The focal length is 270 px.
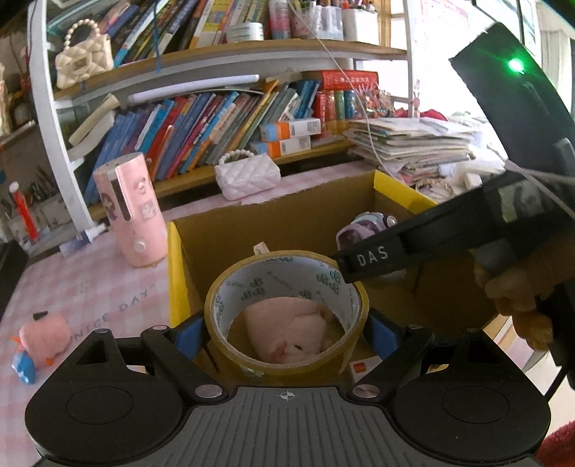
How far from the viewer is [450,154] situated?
53.0cm

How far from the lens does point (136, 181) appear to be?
318 mm

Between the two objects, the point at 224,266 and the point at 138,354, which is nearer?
the point at 138,354

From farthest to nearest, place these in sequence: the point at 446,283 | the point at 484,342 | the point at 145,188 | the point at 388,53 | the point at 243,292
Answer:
the point at 388,53
the point at 145,188
the point at 446,283
the point at 243,292
the point at 484,342

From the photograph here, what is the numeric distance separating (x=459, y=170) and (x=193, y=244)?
0.538 metres

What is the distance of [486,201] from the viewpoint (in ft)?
0.291

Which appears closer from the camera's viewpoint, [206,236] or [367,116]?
[206,236]

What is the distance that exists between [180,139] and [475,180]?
65.2 centimetres

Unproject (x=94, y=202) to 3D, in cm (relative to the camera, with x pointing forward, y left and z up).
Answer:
(50.7, 45.8, 10.8)

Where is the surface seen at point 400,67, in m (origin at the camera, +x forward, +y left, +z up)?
(0.769, -0.416, 0.671)

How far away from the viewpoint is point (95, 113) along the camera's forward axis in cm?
40.7

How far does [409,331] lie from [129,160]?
1.199ft

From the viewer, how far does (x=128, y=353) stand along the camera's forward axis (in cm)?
7.9

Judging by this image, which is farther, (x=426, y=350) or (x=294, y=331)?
(x=294, y=331)

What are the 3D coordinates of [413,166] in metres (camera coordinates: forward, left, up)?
(0.534, -0.277, 0.182)

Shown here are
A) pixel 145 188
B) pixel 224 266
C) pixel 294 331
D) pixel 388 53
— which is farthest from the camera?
pixel 388 53

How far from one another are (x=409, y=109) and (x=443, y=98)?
0.711 meters

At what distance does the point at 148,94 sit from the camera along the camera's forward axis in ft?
1.402

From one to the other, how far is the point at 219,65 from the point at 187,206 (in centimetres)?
37.4

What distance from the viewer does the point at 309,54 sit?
592 millimetres

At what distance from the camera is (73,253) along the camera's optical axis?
423 millimetres

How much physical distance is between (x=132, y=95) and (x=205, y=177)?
0.252 meters

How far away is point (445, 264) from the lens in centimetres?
23.0
